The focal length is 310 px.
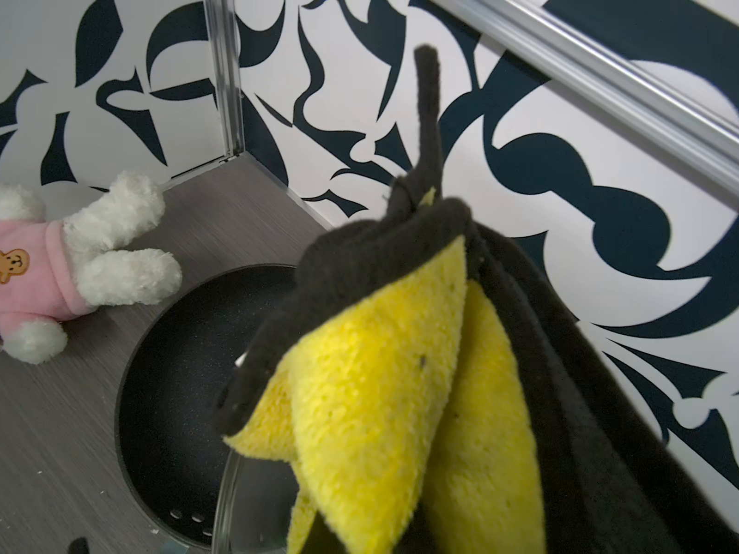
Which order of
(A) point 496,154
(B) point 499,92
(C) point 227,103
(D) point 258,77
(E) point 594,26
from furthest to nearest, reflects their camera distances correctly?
(C) point 227,103, (D) point 258,77, (A) point 496,154, (B) point 499,92, (E) point 594,26

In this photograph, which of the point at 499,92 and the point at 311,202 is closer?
the point at 499,92

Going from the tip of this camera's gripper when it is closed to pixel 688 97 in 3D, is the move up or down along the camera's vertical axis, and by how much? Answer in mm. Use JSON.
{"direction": "up", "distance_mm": 190}

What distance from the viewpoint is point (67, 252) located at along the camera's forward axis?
386 millimetres

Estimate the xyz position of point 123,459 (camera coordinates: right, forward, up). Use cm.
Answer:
(-23.3, 30.0, -16.2)

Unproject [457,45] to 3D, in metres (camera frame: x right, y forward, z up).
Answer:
(0.096, 0.336, 0.236)

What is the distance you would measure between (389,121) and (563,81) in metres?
0.226

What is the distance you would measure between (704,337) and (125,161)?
2.815 ft

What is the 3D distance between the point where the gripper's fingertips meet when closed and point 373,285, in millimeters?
61

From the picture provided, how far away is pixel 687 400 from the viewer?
0.382m

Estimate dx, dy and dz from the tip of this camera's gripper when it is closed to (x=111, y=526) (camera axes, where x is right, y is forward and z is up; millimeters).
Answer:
(-280, 245, -200)

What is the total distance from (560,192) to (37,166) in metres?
0.702

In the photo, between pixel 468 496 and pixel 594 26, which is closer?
pixel 468 496

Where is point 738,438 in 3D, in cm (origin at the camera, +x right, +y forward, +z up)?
(45.8, 36.4, -18.6)

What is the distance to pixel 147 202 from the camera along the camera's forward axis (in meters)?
0.424

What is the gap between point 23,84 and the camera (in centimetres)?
40.0

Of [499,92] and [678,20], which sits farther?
[499,92]

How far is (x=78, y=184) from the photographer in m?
0.509

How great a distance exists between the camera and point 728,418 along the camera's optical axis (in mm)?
360

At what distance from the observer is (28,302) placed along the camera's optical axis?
363 mm

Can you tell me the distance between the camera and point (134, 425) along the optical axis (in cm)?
33.1

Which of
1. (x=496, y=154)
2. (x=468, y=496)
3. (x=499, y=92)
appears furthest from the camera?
(x=496, y=154)

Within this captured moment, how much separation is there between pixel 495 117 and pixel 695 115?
171 mm

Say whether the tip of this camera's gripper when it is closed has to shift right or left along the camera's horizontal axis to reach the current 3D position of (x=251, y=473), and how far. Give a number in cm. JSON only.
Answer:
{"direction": "left", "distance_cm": 8.1}

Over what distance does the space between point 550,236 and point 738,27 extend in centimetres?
21.3

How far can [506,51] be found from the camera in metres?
0.313

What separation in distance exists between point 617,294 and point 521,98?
9.85 inches
